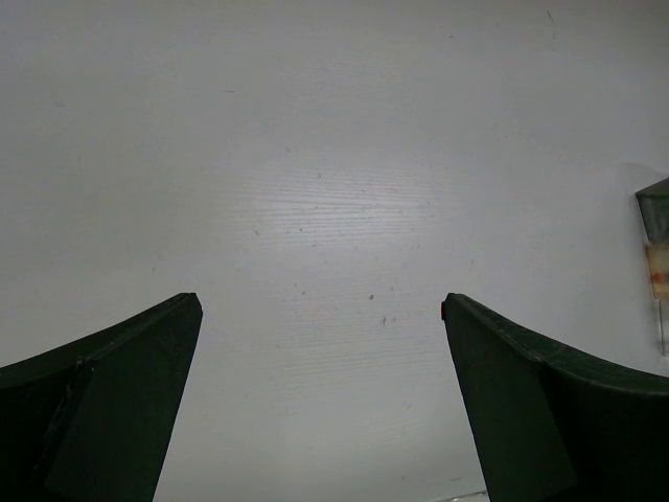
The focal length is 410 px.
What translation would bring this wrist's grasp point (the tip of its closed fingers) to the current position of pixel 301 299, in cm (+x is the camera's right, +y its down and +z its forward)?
(-2.9, 2.5, 24.6)

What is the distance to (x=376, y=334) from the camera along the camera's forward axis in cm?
41.2

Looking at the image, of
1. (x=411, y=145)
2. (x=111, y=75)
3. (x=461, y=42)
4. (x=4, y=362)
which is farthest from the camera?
(x=461, y=42)

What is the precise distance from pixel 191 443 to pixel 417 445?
214 mm

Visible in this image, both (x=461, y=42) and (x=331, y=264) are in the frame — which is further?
(x=461, y=42)

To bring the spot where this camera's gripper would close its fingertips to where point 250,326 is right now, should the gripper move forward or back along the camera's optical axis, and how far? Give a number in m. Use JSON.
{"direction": "forward", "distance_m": 0.228}

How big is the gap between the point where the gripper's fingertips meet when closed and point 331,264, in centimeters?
26.1

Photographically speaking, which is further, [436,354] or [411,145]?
[411,145]

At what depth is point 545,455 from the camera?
80 millimetres

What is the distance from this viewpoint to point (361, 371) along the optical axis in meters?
0.401

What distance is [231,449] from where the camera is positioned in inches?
14.02

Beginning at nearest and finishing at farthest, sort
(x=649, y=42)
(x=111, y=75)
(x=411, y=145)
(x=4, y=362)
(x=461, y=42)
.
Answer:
1. (x=4, y=362)
2. (x=111, y=75)
3. (x=411, y=145)
4. (x=461, y=42)
5. (x=649, y=42)

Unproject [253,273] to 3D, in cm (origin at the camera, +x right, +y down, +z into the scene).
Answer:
(-7.9, 1.6, 38.7)

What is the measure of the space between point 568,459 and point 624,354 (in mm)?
534

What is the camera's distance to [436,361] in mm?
425

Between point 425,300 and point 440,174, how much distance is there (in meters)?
0.146

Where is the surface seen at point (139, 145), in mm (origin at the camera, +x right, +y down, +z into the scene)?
(-183, -103, 376)

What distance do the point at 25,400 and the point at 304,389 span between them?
333mm

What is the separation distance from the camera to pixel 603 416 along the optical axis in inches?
2.47

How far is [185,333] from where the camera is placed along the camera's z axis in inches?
5.30

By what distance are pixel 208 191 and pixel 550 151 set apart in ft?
1.384

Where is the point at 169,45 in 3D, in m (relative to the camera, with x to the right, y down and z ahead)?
(-0.166, -0.209, 0.401)

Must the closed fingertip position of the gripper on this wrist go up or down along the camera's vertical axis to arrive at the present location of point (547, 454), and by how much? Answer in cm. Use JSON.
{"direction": "down", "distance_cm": 2.3}

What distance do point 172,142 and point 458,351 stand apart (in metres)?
0.347

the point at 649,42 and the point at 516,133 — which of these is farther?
the point at 649,42

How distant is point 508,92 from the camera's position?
0.515 m

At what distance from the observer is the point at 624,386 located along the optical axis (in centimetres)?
6.5
